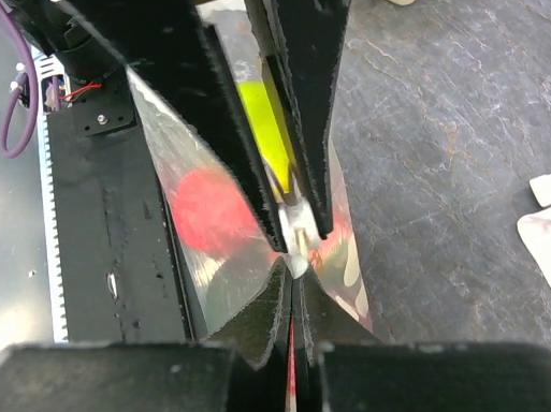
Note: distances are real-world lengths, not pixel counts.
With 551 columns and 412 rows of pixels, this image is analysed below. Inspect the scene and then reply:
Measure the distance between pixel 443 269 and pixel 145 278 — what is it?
0.298m

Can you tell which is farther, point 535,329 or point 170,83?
point 535,329

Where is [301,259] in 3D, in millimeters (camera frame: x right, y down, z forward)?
(8, 16, 127)

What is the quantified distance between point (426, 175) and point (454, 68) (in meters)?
0.148

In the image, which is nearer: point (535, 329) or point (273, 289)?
point (273, 289)

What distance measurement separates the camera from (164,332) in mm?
412

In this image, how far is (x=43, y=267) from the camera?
45.0cm

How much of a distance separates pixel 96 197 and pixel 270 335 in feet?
1.438

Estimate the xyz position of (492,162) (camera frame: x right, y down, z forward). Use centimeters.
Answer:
(23.4, -4.7, 43.8)

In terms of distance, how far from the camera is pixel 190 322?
1.364 feet

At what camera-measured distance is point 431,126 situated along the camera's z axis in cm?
46.2

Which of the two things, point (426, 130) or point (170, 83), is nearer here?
point (170, 83)

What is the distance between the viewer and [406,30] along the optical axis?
51.3 cm

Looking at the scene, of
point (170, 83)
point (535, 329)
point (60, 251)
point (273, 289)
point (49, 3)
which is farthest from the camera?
point (60, 251)

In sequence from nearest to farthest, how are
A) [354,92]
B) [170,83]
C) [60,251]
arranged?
[170,83] < [60,251] < [354,92]

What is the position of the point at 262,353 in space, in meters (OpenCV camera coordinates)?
(-0.002, 0.025, 0.071)

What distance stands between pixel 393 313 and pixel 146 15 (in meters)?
0.375

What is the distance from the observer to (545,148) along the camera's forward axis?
0.437 m

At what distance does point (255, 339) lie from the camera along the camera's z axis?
80mm

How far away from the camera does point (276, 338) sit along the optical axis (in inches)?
3.17

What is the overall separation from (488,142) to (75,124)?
471mm

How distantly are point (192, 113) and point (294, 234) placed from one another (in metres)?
0.048

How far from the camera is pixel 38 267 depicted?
0.451 metres
